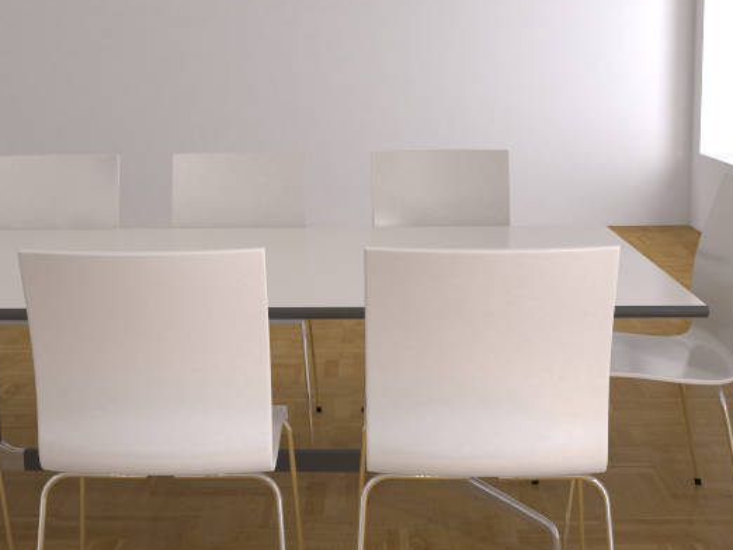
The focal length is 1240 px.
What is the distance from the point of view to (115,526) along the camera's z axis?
11.2ft

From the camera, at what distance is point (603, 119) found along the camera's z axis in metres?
8.67

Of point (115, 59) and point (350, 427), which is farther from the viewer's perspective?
point (115, 59)

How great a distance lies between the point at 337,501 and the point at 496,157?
1393 mm

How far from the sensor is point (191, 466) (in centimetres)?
247

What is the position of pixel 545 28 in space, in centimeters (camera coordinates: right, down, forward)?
(122, -169, 856)

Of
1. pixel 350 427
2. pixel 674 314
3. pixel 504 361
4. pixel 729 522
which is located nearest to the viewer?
pixel 504 361

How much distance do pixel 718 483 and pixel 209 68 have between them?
5684 millimetres

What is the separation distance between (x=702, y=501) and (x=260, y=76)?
5659 millimetres

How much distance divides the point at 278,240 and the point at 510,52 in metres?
5.23

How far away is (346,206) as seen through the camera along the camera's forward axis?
8.79 meters

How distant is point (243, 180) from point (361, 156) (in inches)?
174

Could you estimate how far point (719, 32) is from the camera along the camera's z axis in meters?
8.34

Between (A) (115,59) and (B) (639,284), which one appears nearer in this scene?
(B) (639,284)

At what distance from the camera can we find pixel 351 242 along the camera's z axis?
368 centimetres

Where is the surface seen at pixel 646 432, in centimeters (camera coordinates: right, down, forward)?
(93, 52, 423)

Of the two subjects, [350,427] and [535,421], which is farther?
[350,427]

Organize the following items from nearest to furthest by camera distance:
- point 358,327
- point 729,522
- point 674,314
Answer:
point 674,314
point 729,522
point 358,327

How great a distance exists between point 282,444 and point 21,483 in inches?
33.7

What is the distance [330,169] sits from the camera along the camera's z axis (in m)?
8.75

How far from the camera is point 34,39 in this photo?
8575mm

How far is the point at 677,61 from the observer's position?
8.60 metres

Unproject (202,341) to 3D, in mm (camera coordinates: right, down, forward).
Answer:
(-318, 129, 2408)
